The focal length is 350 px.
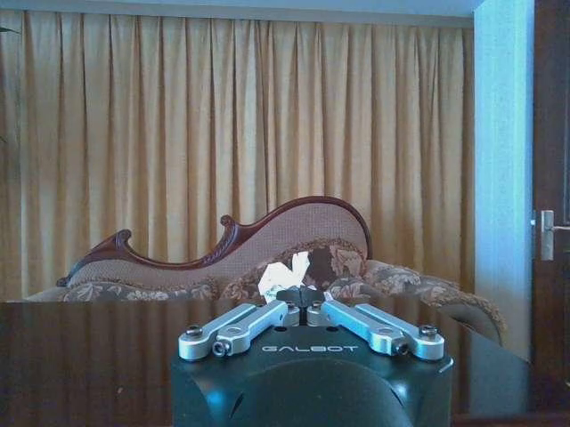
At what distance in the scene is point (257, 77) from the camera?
2.443 meters

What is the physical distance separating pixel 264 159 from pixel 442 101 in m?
1.405

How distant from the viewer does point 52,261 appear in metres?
2.401

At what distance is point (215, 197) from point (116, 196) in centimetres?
69.3

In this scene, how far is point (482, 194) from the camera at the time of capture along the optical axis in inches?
82.70

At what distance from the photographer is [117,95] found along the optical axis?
2.399 metres

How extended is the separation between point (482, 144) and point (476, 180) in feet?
0.712

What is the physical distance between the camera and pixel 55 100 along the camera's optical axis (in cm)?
236.6

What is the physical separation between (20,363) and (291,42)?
254.1 cm

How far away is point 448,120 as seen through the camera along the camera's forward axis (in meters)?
2.594

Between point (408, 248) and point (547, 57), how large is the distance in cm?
138.9

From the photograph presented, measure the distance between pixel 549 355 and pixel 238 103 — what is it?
2284mm

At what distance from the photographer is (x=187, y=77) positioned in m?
2.431

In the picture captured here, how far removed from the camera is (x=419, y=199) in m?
2.527

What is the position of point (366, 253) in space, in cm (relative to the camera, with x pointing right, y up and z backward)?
(47.6, -21.3, -195.7)

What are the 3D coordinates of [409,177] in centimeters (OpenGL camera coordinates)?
(93.9, 28.5, -256.1)

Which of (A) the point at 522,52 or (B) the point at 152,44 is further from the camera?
(B) the point at 152,44

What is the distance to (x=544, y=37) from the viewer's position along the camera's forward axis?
1.623 meters

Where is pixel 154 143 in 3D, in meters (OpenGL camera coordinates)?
(-0.880, 0.503, -2.410)

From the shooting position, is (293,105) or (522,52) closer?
(522,52)

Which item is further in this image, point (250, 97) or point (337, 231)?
point (250, 97)
